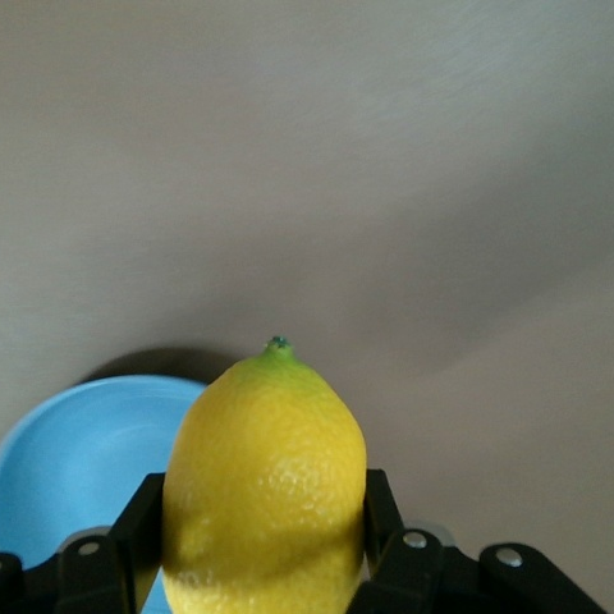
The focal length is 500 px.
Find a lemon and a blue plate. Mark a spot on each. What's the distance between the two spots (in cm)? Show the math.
Lemon: pixel (265, 480), depth ~ 12.6 cm
Blue plate: pixel (69, 466), depth ~ 28.8 cm
Difference in the image plane ~ 13.5 cm
Depth difference = 28.8 - 12.6 = 16.2 cm
Total distance = sqrt(difference in the image plane**2 + depth difference**2) = sqrt(13.5**2 + 16.2**2) = 21.1 cm
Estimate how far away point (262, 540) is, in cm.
12.1
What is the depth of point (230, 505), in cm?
12.4
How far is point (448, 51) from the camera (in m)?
0.236
